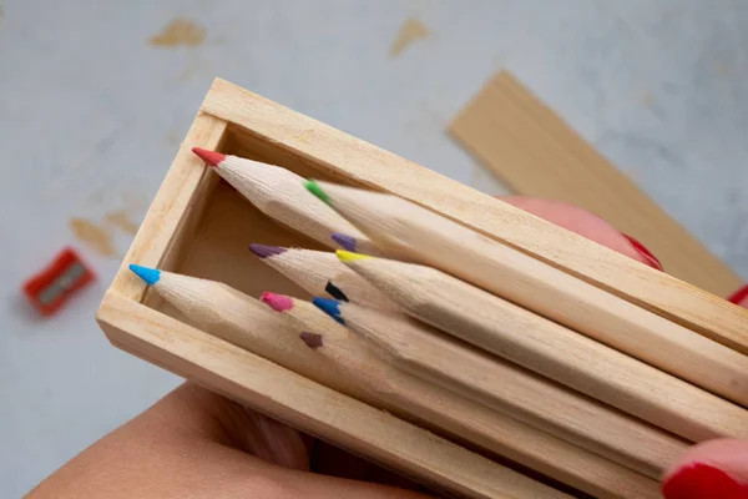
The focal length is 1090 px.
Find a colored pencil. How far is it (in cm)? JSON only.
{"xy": [511, 388], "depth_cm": 20.8}
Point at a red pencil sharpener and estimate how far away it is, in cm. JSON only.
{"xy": [57, 282], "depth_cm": 35.4}
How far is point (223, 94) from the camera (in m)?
0.23
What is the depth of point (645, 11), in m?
0.40
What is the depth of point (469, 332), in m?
0.20
